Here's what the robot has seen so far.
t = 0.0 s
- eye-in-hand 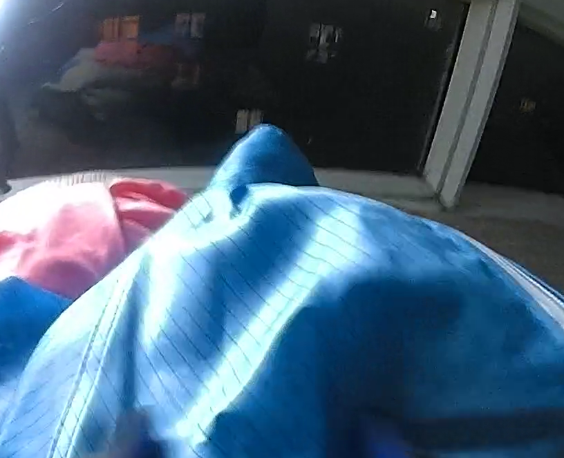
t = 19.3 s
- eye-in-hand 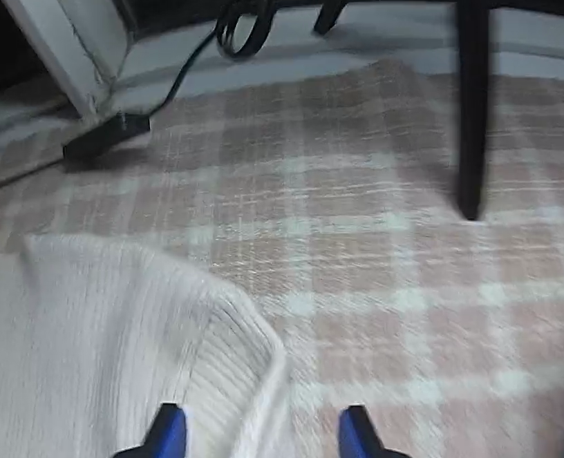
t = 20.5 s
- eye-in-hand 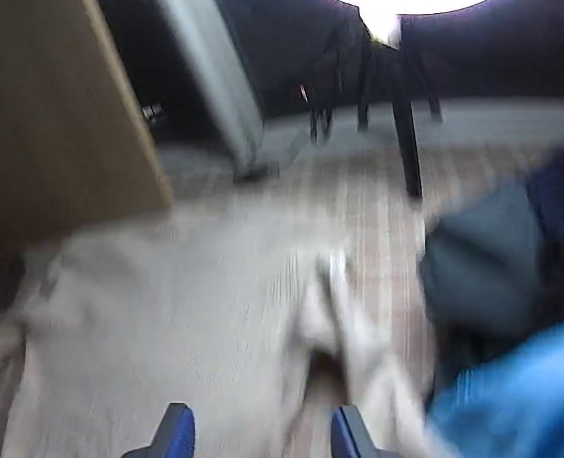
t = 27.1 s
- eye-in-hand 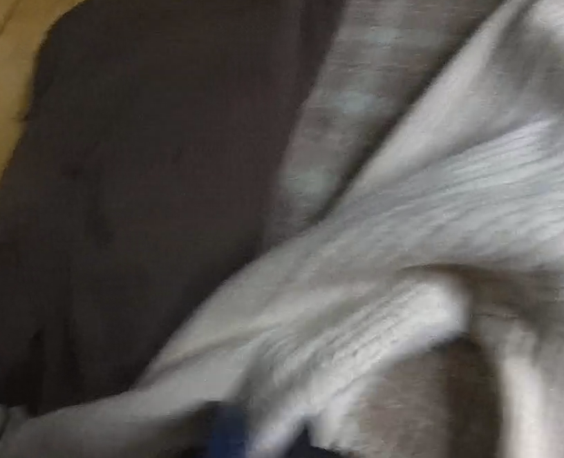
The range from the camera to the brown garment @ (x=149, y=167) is 7 in.
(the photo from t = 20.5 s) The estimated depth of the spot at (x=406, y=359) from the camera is 14 in.
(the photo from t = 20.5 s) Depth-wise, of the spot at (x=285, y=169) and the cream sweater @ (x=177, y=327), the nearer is the cream sweater @ (x=177, y=327).
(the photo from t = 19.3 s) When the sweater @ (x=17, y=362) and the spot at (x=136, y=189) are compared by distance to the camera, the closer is the sweater @ (x=17, y=362).
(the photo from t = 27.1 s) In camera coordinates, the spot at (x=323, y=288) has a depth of 5 in.
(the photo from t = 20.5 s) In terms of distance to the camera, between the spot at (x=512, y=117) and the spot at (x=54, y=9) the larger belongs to the spot at (x=512, y=117).
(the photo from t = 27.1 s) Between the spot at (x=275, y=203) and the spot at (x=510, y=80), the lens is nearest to the spot at (x=510, y=80).
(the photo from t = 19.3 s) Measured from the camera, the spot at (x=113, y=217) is 10 in away.
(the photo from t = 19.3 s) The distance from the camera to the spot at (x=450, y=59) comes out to 12 in.
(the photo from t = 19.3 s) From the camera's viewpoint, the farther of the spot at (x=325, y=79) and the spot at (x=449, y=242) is the spot at (x=325, y=79).
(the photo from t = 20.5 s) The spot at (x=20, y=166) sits 23 in from the camera.
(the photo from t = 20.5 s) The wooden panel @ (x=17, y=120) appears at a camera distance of 21 in.
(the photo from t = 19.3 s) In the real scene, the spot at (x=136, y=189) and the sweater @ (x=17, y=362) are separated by 5 in, point to point.
